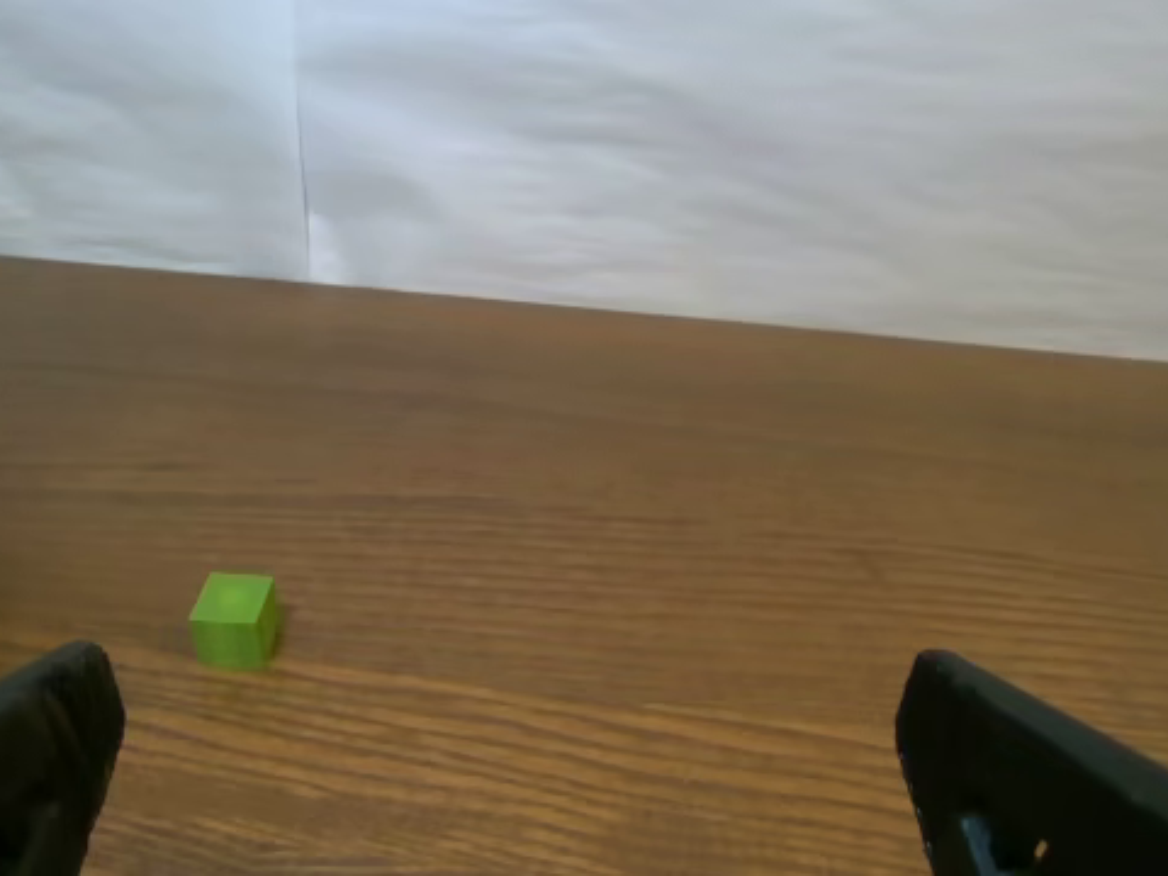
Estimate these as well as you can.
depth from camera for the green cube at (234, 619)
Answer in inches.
12 in
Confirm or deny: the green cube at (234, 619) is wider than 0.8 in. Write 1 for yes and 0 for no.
1
